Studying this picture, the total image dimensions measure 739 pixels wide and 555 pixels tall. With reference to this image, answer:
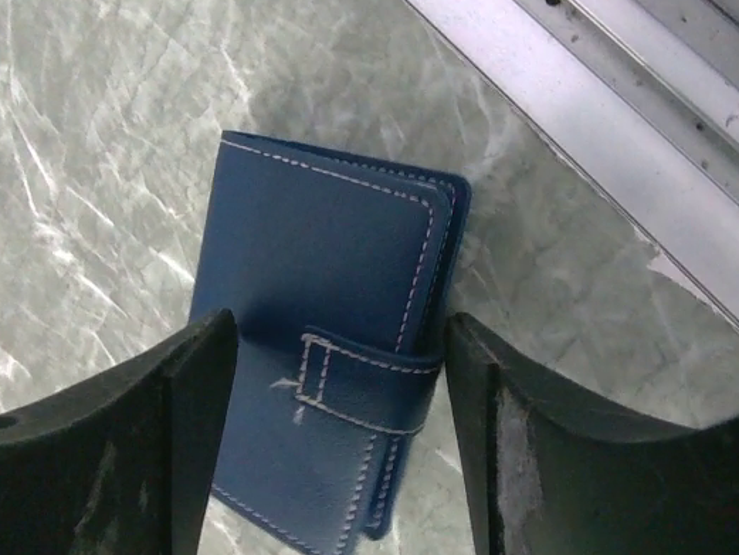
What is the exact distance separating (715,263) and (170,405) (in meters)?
0.126

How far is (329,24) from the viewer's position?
159 mm

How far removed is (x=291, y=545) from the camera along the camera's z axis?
155 mm

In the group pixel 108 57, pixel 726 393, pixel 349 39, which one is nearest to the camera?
pixel 726 393

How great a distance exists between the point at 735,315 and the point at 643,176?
0.128 feet

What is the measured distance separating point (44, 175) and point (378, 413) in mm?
159

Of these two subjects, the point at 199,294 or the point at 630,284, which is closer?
the point at 630,284

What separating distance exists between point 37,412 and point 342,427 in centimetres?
7.7

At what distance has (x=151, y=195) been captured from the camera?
0.620 feet

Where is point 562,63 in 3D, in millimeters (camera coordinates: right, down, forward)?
(51, -56, 144)

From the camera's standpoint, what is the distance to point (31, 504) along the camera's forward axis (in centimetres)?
6.1

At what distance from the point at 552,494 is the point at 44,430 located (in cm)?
6.7

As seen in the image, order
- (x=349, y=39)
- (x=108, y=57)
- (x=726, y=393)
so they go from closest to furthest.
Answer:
(x=726, y=393) → (x=349, y=39) → (x=108, y=57)

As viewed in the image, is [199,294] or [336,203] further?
[199,294]

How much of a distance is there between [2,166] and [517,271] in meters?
0.200

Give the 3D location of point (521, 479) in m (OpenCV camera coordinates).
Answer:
(0.024, 0.031, 0.088)

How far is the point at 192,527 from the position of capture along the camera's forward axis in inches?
4.69

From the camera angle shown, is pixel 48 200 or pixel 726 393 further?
pixel 48 200

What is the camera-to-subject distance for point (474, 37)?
0.484 feet

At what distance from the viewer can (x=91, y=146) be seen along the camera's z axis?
196 mm

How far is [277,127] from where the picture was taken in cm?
16.8

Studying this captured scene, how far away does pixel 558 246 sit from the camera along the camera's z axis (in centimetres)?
14.3

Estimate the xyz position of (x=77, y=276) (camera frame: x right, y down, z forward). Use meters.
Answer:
(-0.109, -0.001, 0.206)
